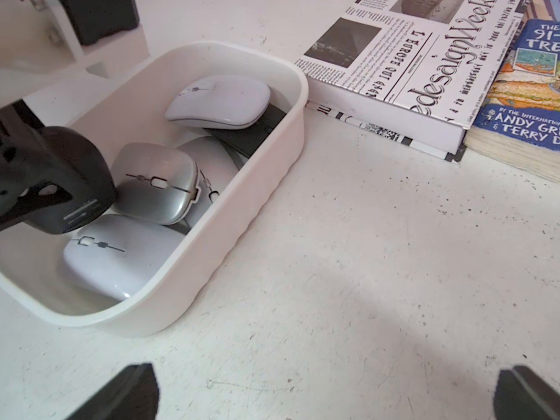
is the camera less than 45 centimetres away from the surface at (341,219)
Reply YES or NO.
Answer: YES
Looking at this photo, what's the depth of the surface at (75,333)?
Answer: approx. 28.3 centimetres
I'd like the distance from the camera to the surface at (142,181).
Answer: approx. 30.2 centimetres
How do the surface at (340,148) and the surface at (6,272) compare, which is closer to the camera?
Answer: the surface at (6,272)
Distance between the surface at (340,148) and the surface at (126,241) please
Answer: approx. 19.4 centimetres
